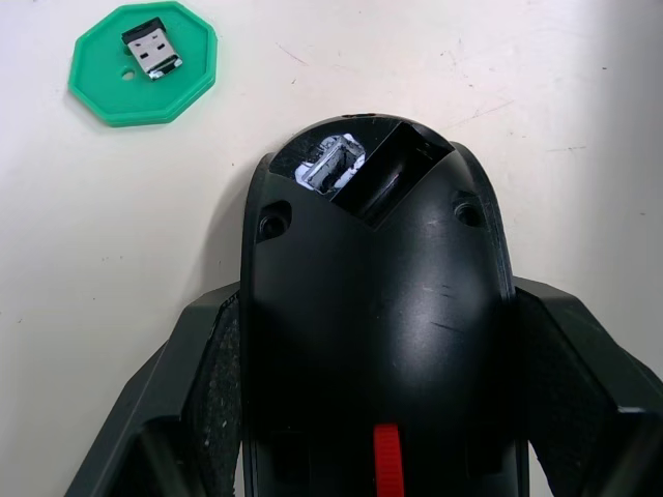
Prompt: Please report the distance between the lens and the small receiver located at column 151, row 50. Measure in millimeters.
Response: 130

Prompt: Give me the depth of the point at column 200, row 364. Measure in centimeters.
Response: 6

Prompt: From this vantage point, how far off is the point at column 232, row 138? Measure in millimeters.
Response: 131

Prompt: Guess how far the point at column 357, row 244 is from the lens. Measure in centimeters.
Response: 9

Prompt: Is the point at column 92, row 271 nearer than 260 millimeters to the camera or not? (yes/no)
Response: Yes.

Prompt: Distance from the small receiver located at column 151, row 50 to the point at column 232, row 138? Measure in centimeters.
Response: 4

